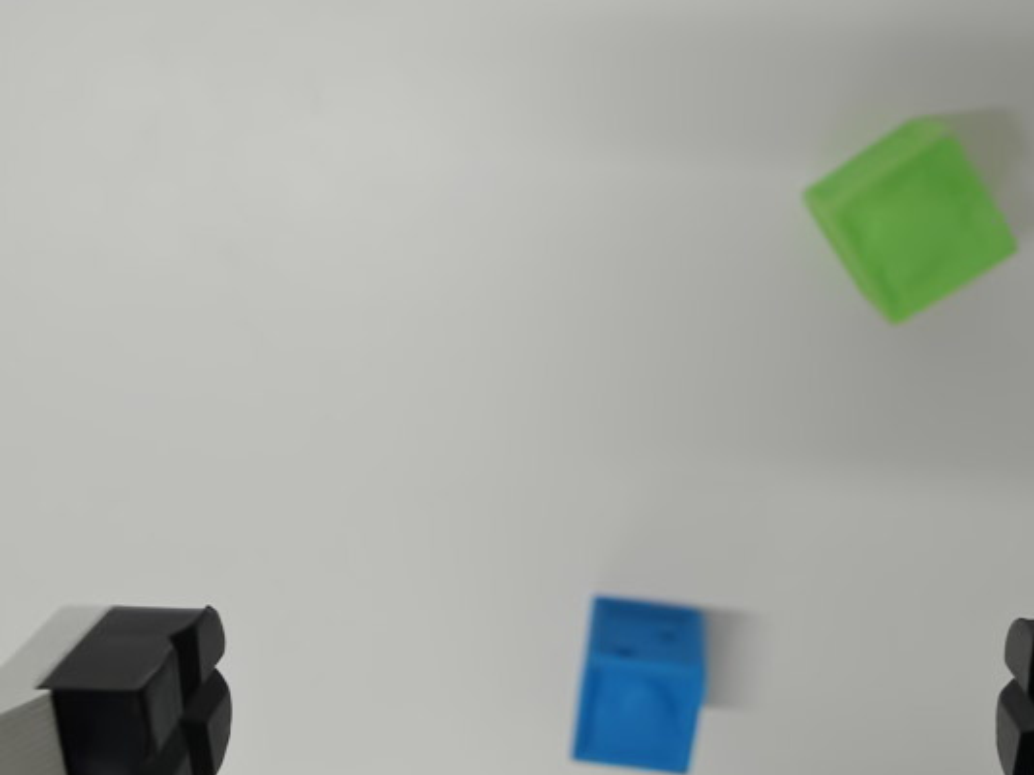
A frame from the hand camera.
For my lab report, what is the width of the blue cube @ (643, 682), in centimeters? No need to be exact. 6
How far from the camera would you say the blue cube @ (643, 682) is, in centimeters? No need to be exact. 44
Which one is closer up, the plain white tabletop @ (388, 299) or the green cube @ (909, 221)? green cube
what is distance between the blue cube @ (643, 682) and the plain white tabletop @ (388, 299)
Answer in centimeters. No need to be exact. 20
